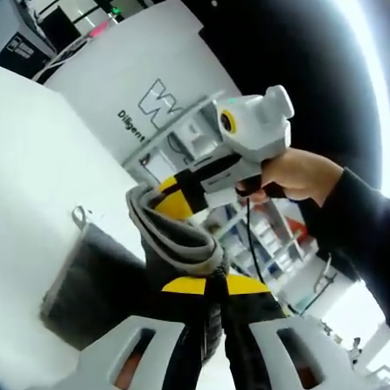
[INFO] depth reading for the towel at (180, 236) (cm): 15
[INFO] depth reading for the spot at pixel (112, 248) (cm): 25
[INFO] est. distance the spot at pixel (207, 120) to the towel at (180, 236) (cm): 262
